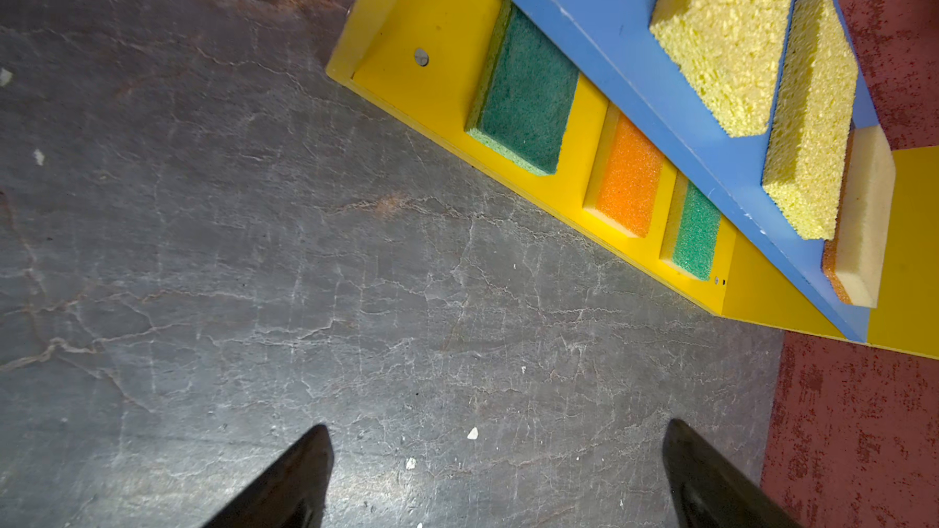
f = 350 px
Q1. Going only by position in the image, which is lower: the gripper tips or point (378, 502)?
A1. point (378, 502)

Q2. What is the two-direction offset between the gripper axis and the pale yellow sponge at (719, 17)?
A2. right: 8.6 centimeters and up: 9.9 centimeters

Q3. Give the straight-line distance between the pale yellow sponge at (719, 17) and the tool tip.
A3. 16.0 centimeters

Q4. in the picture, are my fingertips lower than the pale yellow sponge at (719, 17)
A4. yes

